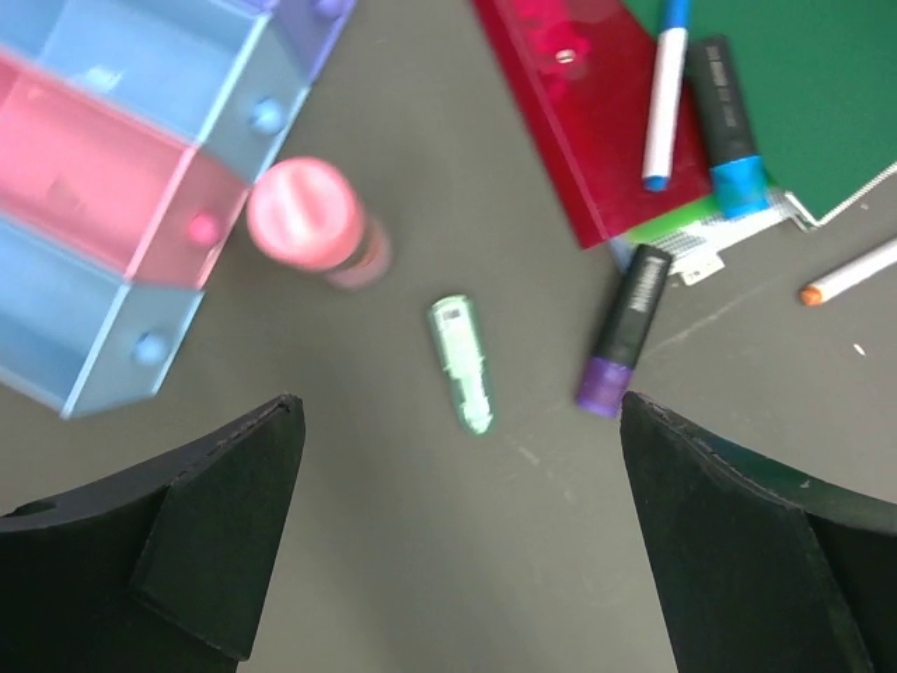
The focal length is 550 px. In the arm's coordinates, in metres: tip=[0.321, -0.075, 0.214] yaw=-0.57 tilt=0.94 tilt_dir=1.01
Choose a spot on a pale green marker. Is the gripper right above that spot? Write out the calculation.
Pale green marker: at (453, 321)
Spot straight below the gripper: (470, 391)
Error right in the image ≈ -0.010 m
Error up in the image ≈ 0.041 m
Image right, in the arm's axes = (cos(yaw), sin(yaw)) = (cos(-0.57), sin(-0.57)) = (0.842, -0.540)
Image up, in the arm's axes = (-sin(yaw), cos(yaw)) = (0.540, 0.842)
Move = error right × image right + error up × image up = -0.010 × (0.842, -0.540) + 0.041 × (0.540, 0.842) = (0.014, 0.040) m
Goal = tip + move = (0.321, -0.075) + (0.014, 0.040) = (0.335, -0.035) m
Distance to move = √(0.014² + 0.040²) = 0.042 m
Lined up (within 0.02 m)? 0.042 ≥ 0.02, so no
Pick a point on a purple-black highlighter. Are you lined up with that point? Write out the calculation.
Purple-black highlighter: at (614, 354)
Spot straight below the gripper: (470, 391)
Error right in the image ≈ 0.085 m
Error up in the image ≈ 0.021 m
Image right, in the arm's axes = (cos(yaw), sin(yaw)) = (cos(-0.57), sin(-0.57)) = (0.842, -0.540)
Image up, in the arm's axes = (-sin(yaw), cos(yaw)) = (0.540, 0.842)
Move = error right × image right + error up × image up = 0.085 × (0.842, -0.540) + 0.021 × (0.540, 0.842) = (0.083, -0.028) m
Goal = tip + move = (0.321, -0.075) + (0.083, -0.028) = (0.404, -0.103) m
Distance to move = √(0.083² + (-0.028)²) = 0.088 m
Lined up (within 0.02 m)? 0.088 ≥ 0.02, so no
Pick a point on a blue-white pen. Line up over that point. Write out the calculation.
Blue-white pen: at (674, 38)
Spot straight below the gripper: (470, 391)
Error right in the image ≈ 0.121 m
Error up in the image ≈ 0.204 m
Image right, in the arm's axes = (cos(yaw), sin(yaw)) = (cos(-0.57), sin(-0.57)) = (0.842, -0.540)
Image up, in the arm's axes = (-sin(yaw), cos(yaw)) = (0.540, 0.842)
Move = error right × image right + error up × image up = 0.121 × (0.842, -0.540) + 0.204 × (0.540, 0.842) = (0.212, 0.106) m
Goal = tip + move = (0.321, -0.075) + (0.212, 0.106) = (0.533, 0.031) m
Distance to move = √(0.212² + 0.106²) = 0.237 m
Lined up already (within 0.02 m)? 0.237 ≥ 0.02, so no
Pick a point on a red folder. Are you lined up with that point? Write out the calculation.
Red folder: at (575, 56)
Spot straight below the gripper: (470, 391)
Error right in the image ≈ 0.065 m
Error up in the image ≈ 0.202 m
Image right, in the arm's axes = (cos(yaw), sin(yaw)) = (cos(-0.57), sin(-0.57)) = (0.842, -0.540)
Image up, in the arm's axes = (-sin(yaw), cos(yaw)) = (0.540, 0.842)
Move = error right × image right + error up × image up = 0.065 × (0.842, -0.540) + 0.202 × (0.540, 0.842) = (0.164, 0.135) m
Goal = tip + move = (0.321, -0.075) + (0.164, 0.135) = (0.485, 0.060) m
Distance to move = √(0.164² + 0.135²) = 0.212 m
Lined up (within 0.02 m)? 0.212 ≥ 0.02, so no
